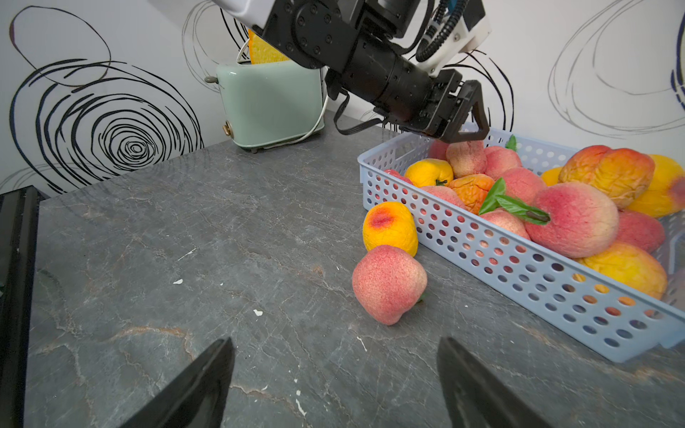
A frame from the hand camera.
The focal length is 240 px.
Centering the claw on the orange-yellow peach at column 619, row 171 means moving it 11.7 inches right and 0.5 inches up.
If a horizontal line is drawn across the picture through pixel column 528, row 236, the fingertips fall below it.
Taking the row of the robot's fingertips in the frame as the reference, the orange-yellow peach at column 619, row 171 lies above it.
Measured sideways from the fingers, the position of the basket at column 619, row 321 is 9.4 inches right.
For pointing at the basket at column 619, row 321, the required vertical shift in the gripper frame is down.
